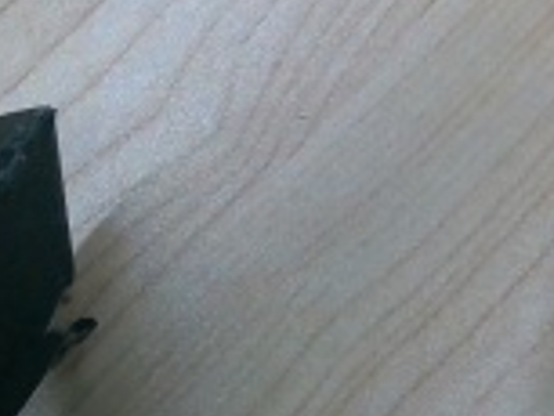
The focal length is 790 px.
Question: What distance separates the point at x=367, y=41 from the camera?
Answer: 11.4 centimeters.

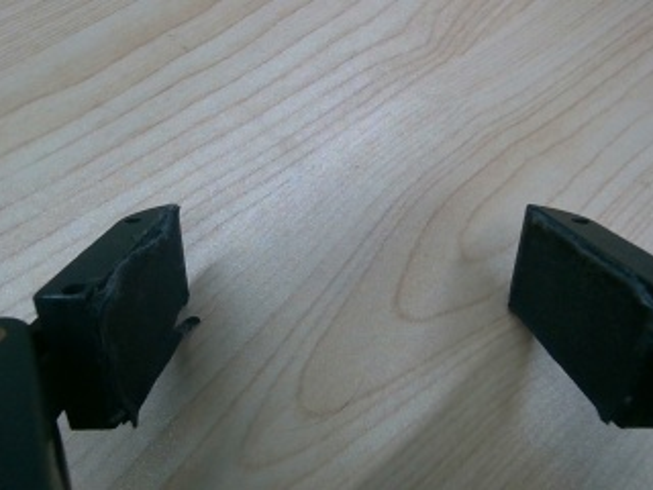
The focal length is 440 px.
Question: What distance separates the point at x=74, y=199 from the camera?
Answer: 11.1 centimeters.

